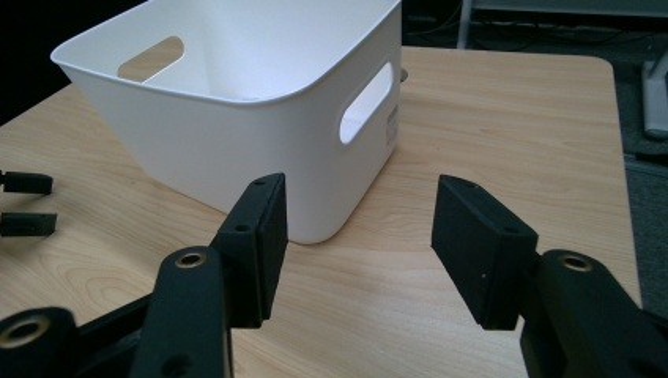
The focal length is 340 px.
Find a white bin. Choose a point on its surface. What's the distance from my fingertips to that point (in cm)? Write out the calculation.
Where the fingertips would meet: pixel (360, 208), depth ~ 11.2 cm
White bin: pixel (271, 100), depth ~ 17.3 cm
Ahead = object depth - fingertip depth = 17.3 - 11.2 = 6.1 cm
Right of the fingertips ~ -4.0 cm
Down from the fingertips ~ -5.1 cm
Straight-line distance = sqrt(ahead**2 + right**2 + down**2) = sqrt(6.1**2 + (-4.0)**2 + (-5.1)**2) = 8.9 cm
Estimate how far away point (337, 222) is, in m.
0.273
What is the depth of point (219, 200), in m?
0.300
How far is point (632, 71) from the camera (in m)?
1.384
